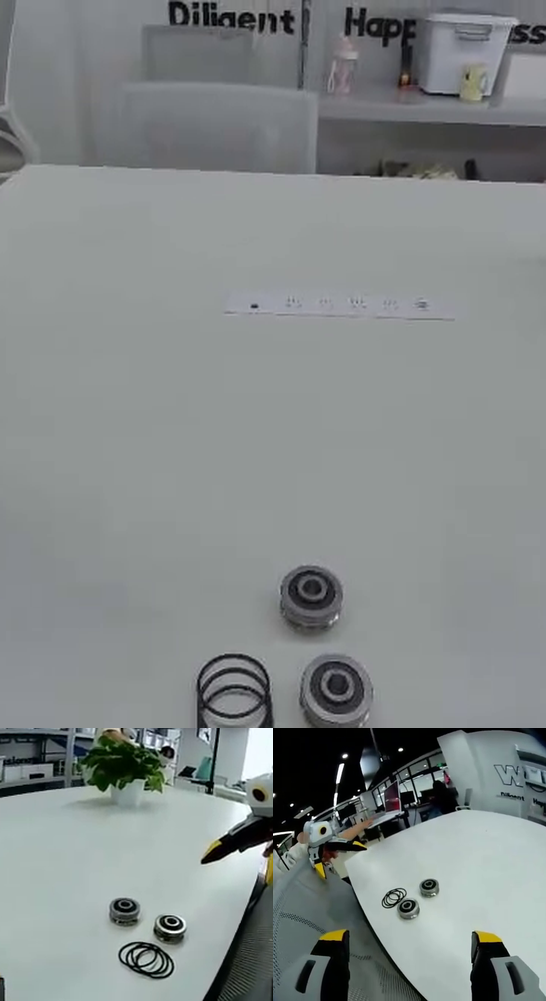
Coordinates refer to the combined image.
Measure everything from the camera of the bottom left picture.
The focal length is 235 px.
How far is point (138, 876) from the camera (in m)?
0.437
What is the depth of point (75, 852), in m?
0.500
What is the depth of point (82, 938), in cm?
27.7
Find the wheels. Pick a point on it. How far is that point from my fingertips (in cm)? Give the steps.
Where the fingertips would meet: pixel (152, 983), depth ≈ 11.6 cm
Wheels: pixel (124, 911), depth ≈ 30.8 cm
Forward = object depth - fingertip depth = 30.8 - 11.6 = 19.2 cm
Right of the fingertips ≈ -3.2 cm
Down from the fingertips ≈ -0.9 cm
Straight-line distance = √(forward² + right² + down²) = √(19.2² + (-3.2)² + (-0.9)²) = 19.5 cm
